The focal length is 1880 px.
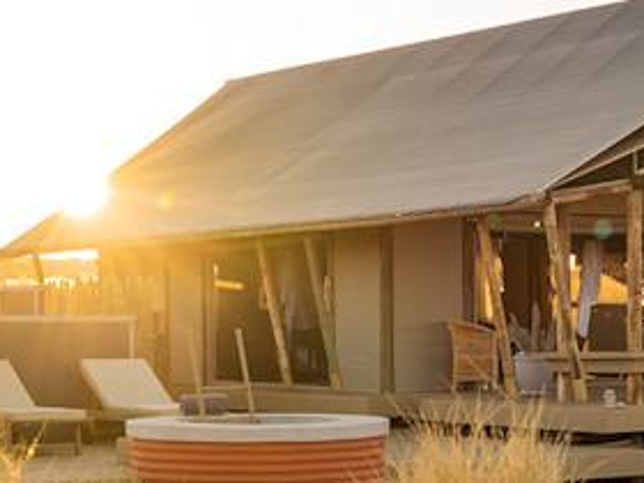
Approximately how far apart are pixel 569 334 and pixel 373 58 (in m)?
6.81

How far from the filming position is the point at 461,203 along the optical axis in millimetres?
12730

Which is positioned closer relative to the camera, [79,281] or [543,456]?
[543,456]

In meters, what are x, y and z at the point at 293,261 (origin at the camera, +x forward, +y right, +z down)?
(16.54, -0.24, 0.17)

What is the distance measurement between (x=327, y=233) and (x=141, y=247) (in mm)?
2455

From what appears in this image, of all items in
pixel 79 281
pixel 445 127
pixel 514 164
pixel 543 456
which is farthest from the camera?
pixel 79 281

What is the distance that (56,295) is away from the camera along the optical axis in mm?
18819

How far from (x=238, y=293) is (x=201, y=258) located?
0.48 meters

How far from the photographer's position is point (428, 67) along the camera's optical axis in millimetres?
17847

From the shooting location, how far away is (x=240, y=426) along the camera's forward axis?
10101 millimetres

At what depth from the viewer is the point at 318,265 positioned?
16.0 meters

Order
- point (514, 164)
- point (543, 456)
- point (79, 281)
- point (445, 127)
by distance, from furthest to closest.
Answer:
point (79, 281) → point (445, 127) → point (514, 164) → point (543, 456)

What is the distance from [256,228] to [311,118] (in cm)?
339

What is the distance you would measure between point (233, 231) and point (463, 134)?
203 cm

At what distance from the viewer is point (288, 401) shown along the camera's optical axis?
15924mm

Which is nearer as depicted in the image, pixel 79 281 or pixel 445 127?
pixel 445 127

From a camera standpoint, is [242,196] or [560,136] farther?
[242,196]

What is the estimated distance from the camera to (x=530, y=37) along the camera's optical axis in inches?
673

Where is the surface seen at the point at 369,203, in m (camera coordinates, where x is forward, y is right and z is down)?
(14.04, 0.36, -0.28)

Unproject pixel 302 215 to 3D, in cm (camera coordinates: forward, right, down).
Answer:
(1472, -14, -21)

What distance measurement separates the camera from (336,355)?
1575cm

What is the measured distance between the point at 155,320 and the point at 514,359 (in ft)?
15.9

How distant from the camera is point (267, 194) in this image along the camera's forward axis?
16132mm
